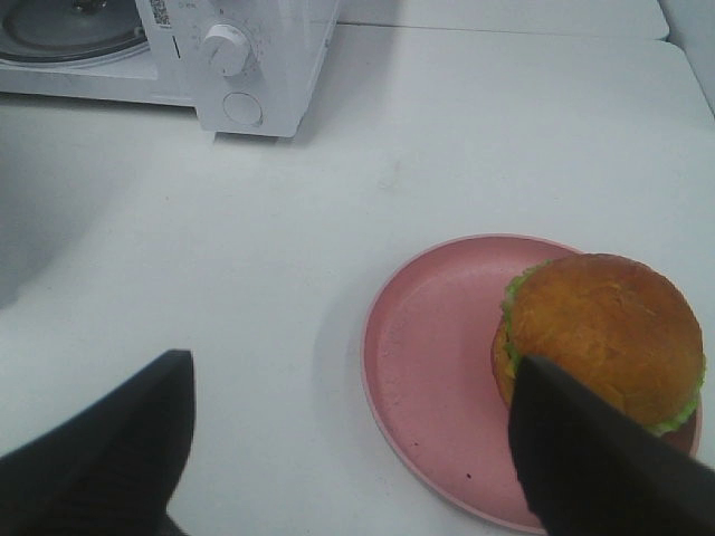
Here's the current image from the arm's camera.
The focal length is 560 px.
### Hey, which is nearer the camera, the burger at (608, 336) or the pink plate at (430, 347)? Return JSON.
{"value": "burger"}

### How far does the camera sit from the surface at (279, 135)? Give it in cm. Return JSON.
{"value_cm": 51.1}

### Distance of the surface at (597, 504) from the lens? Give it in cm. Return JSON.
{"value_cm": 9.4}

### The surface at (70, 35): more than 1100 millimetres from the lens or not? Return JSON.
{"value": false}

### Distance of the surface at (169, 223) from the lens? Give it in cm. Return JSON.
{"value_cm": 47.2}

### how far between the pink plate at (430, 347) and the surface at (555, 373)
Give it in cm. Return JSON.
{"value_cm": 27.8}

